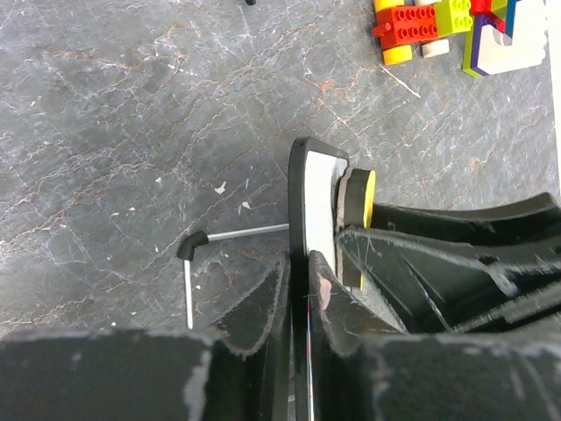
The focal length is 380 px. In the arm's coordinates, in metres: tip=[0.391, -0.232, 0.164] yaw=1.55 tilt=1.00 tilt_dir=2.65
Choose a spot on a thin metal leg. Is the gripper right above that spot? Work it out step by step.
Thin metal leg: pixel (186, 262)
Going straight down, the gripper lands at: (181, 232)
Offset right in the picture: about 0.003 m
Offset up in the picture: about -0.023 m
Picture right, in the arm's axes = (cos(yaw), sin(yaw)) = (cos(1.55), sin(1.55)) = (0.021, 1.000)
Picture up, in the arm's axes = (-sin(yaw), cos(yaw)) = (-1.000, 0.021)
Move = offset right * picture right + offset up * picture up = 0.003 * (0.021, 1.000) + (-0.023) * (-1.000, 0.021) = (0.023, 0.003) m
New position = tip + move = (0.391, -0.232) + (0.023, 0.003) = (0.414, -0.229) m
Length of the move = sqrt(0.023^2 + 0.003^2) = 0.023 m
Lined up (within 0.02 m)? 0.023 >= 0.02, so no
